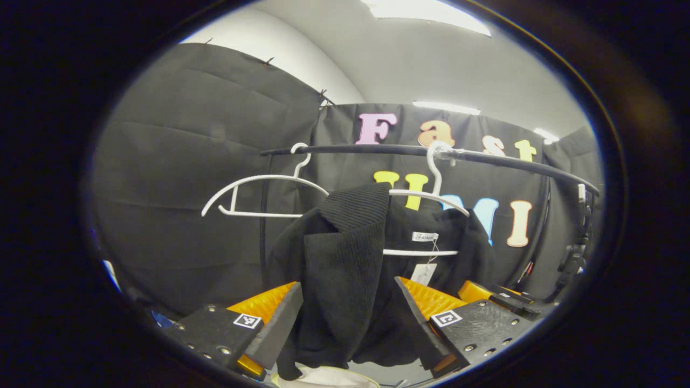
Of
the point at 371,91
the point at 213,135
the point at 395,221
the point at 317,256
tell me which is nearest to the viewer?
the point at 317,256

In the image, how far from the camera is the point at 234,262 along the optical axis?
76.9cm

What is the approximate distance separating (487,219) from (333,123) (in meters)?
1.209

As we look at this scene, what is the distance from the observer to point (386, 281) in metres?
0.249

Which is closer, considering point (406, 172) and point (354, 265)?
point (354, 265)

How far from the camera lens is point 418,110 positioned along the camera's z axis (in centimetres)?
96.0

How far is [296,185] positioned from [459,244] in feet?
3.459

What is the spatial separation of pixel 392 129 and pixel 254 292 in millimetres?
1529

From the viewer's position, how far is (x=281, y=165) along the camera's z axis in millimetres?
1025

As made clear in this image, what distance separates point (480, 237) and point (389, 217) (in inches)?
6.98

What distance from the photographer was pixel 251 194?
864 mm

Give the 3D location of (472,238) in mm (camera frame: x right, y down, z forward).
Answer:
(221, 81, 230)

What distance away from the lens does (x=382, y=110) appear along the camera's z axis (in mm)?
1061

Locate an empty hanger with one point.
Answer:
(259, 188)

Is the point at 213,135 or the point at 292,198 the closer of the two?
the point at 213,135

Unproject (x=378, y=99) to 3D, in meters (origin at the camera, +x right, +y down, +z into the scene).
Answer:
(0.601, -1.958, 2.552)

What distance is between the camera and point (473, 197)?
0.702 m

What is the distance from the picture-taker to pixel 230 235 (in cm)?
75.9

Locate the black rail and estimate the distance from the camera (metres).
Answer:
[377, 150], 0.275 metres
